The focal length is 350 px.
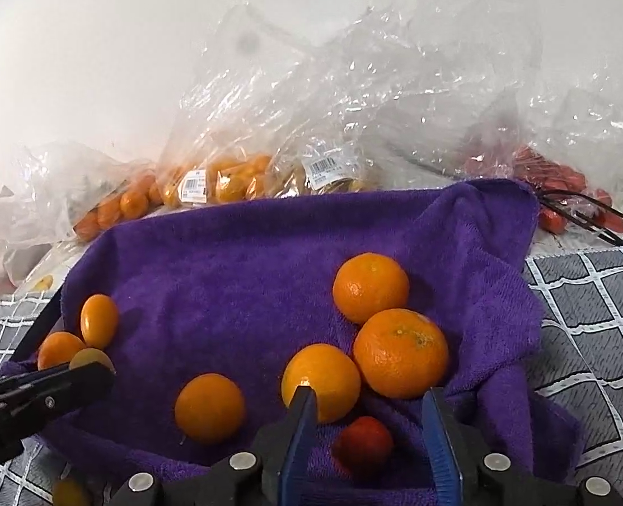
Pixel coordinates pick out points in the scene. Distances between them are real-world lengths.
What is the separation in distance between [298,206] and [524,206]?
0.554ft

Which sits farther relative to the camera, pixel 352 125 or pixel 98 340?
pixel 352 125

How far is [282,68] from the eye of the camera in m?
0.336

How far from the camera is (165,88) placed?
41.5 centimetres

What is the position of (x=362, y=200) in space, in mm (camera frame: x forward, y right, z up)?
(246, 36, 38)

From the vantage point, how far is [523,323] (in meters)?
0.111

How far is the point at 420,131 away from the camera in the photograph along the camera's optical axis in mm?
256

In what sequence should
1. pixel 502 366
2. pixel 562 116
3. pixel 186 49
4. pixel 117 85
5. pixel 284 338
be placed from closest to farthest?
pixel 502 366 → pixel 284 338 → pixel 562 116 → pixel 186 49 → pixel 117 85

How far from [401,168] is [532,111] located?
17.7 centimetres

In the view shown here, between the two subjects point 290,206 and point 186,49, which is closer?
point 290,206

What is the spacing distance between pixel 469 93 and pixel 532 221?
0.105 meters

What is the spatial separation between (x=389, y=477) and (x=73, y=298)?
0.277m

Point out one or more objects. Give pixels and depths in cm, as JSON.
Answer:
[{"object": "small red fruit", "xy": [365, 445], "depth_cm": 10.9}, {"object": "mandarin", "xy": [370, 286], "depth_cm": 17.0}]

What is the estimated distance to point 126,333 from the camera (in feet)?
0.726

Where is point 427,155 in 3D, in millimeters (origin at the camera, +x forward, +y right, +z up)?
(270, 93, 85)

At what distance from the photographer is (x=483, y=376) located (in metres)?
0.116

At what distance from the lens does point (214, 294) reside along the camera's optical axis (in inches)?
9.33

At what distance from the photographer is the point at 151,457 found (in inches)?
4.18
